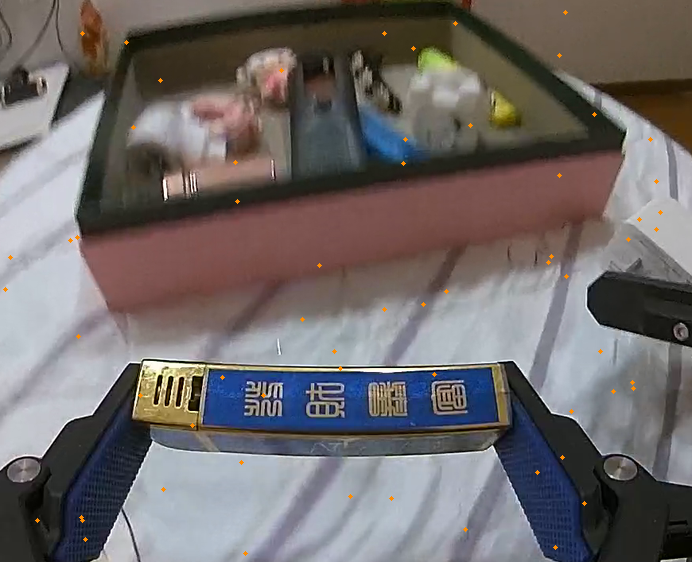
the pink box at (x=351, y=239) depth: 22.6cm
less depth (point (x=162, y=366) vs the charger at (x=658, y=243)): Point (x=162, y=366)
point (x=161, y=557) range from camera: 14.4cm
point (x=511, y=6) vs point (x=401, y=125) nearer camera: Point (x=401, y=125)
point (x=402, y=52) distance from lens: 39.4cm
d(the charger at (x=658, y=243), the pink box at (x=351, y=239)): 13.4cm
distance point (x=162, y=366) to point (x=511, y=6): 176.8cm
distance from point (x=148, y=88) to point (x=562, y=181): 31.3cm
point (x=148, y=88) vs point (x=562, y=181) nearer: Point (x=562, y=181)
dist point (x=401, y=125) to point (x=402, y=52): 11.5cm
